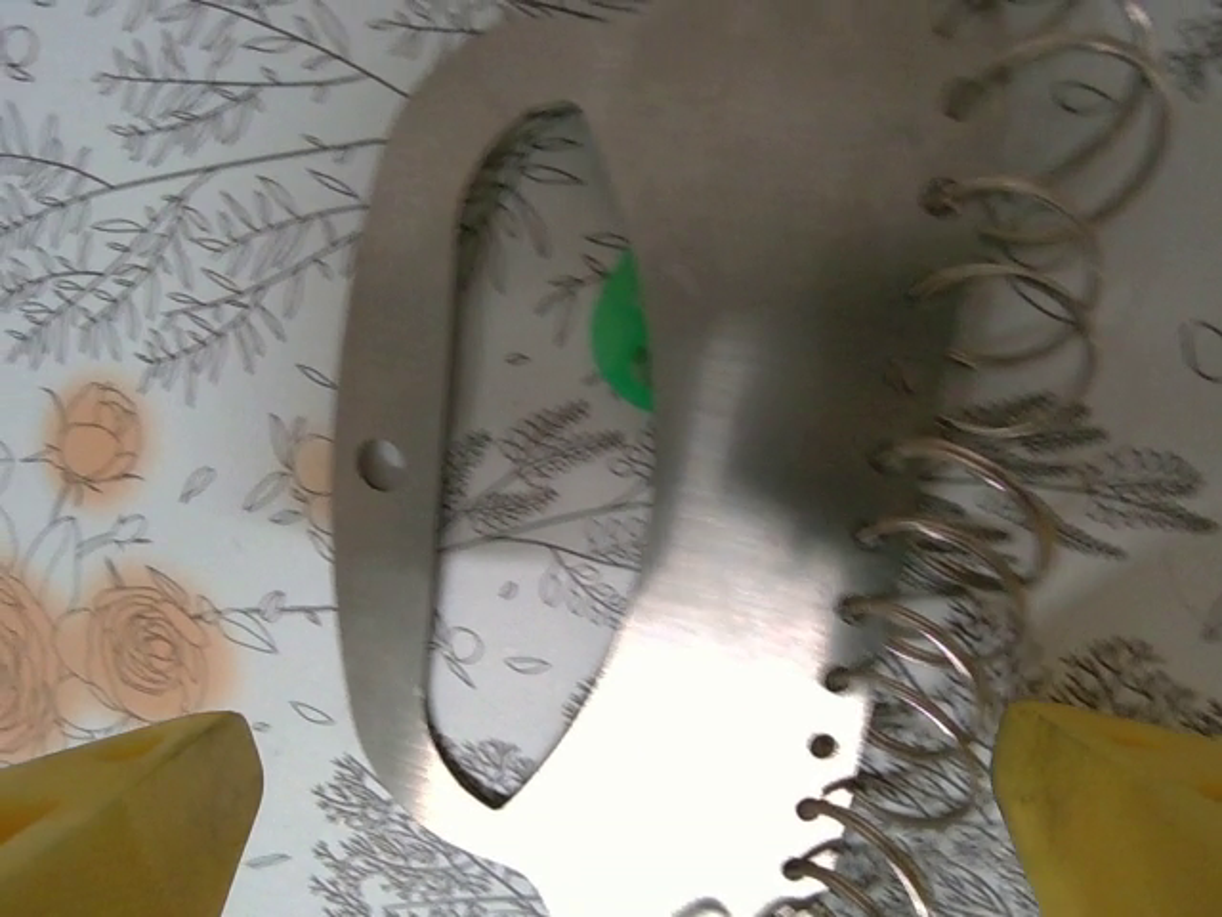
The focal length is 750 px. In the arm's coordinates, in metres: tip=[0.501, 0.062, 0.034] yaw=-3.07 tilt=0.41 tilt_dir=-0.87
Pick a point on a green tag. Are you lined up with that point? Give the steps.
Green tag: pixel (621, 331)
Where the gripper would land: (649, 694)
Offset right in the image ≈ -0.002 m
Offset up in the image ≈ 0.052 m
Image right, in the arm's axes = (cos(yaw), sin(yaw)) = (cos(-3.07), sin(-3.07)) = (-0.997, -0.072)
Image up, in the arm's axes = (-sin(yaw), cos(yaw)) = (0.072, -0.997)
Move = offset right · image right + offset up · image up = -0.002 · (-0.997, -0.072) + 0.052 · (0.072, -0.997) = (0.006, -0.052) m
Target = tip + move = (0.501, 0.062) + (0.006, -0.052) = (0.507, 0.010) m
Distance to move = √(0.006² + (-0.052)²) = 0.052 m
Lined up (within 0.02 m)? 0.052 ≥ 0.02, so no
